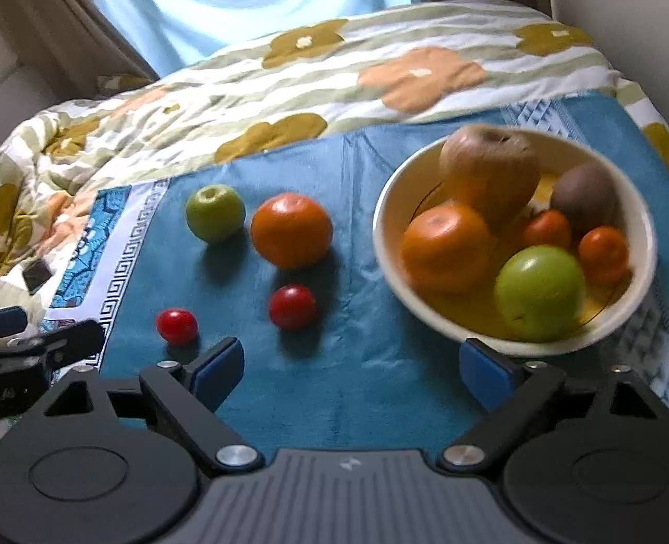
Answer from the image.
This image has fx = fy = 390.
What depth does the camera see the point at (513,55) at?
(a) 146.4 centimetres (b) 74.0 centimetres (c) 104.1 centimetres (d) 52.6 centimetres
b
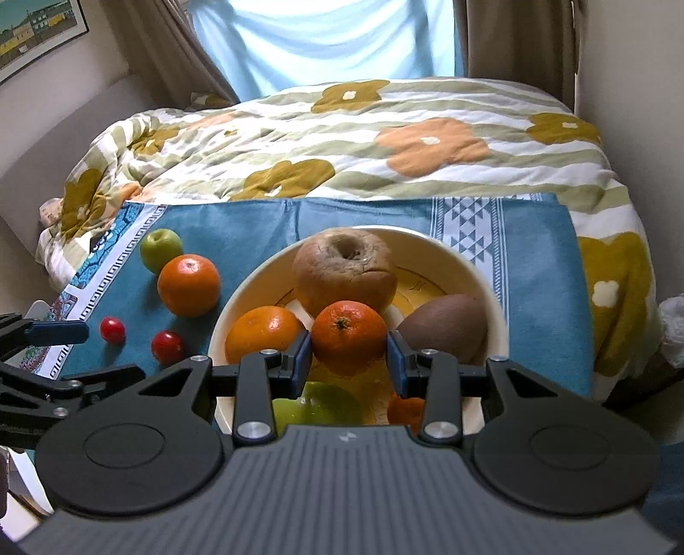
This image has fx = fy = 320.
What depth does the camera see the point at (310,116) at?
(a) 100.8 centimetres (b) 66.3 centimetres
a
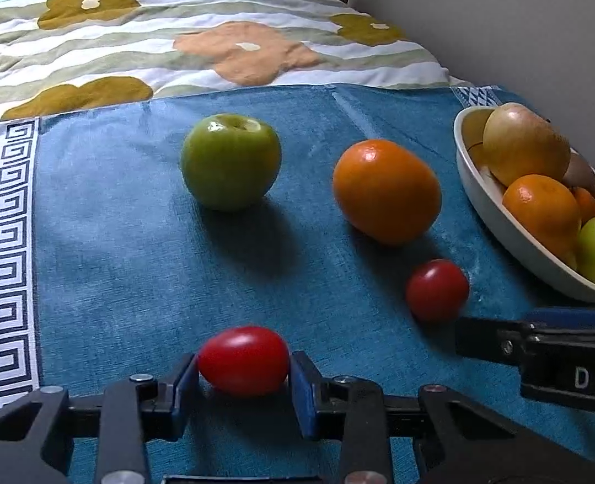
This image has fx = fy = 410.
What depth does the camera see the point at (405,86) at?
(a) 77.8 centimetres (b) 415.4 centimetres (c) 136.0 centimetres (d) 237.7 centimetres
a
